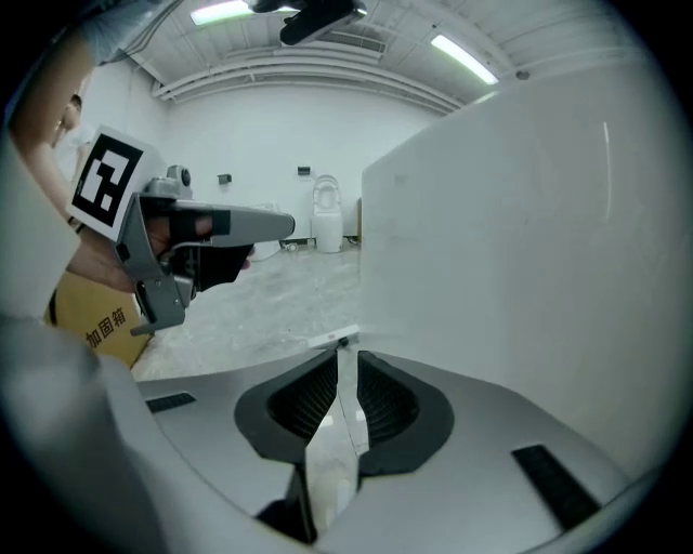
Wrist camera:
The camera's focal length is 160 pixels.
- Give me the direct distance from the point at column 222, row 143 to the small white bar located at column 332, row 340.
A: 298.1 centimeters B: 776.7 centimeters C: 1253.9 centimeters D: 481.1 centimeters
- A: 298.1 centimeters
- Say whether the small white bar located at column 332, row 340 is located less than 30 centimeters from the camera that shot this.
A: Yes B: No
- B: No
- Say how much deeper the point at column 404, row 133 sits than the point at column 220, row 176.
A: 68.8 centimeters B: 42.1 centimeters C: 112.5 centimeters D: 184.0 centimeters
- B: 42.1 centimeters
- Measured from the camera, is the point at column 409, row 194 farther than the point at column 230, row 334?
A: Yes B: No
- B: No
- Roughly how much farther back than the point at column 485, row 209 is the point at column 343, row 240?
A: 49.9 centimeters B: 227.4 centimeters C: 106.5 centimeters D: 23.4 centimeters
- B: 227.4 centimeters
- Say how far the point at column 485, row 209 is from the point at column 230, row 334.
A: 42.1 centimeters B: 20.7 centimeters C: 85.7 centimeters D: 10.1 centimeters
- C: 85.7 centimeters
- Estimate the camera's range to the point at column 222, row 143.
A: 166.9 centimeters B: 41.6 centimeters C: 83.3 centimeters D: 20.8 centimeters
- A: 166.9 centimeters
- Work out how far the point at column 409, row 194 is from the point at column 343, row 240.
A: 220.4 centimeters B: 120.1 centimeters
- A: 220.4 centimeters
